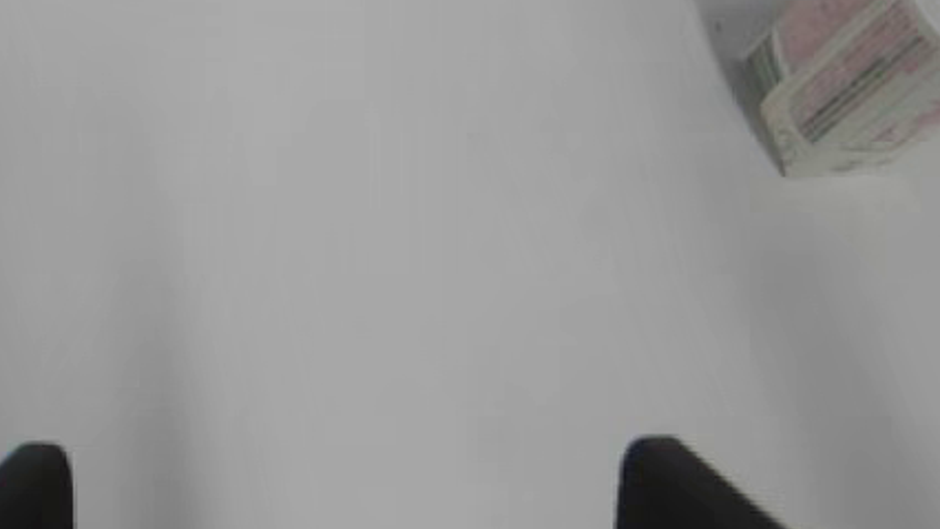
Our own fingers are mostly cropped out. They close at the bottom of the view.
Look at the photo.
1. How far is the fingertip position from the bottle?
Roughly 0.268 meters.
